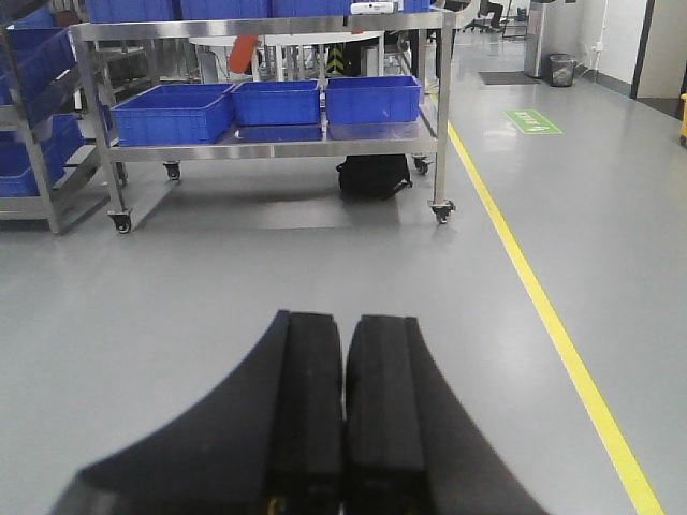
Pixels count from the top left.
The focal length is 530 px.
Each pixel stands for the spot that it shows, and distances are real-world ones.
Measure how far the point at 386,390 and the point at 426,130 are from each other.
2.29m.
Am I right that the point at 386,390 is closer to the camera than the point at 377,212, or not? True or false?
True.
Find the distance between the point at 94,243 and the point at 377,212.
1.22m.
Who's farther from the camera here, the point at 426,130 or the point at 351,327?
The point at 426,130.
